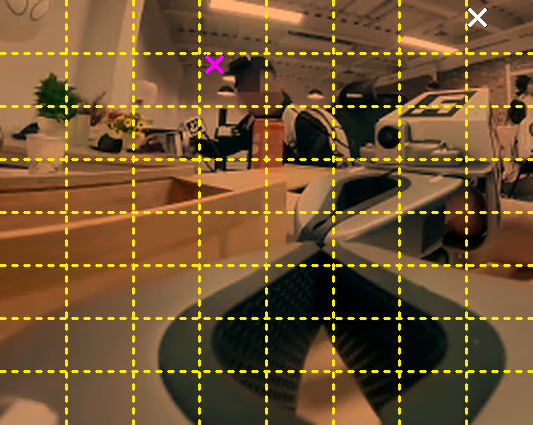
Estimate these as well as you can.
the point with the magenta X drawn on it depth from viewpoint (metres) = 4.81
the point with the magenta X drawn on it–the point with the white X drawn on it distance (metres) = 4.66
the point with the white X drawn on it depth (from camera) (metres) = 2.84
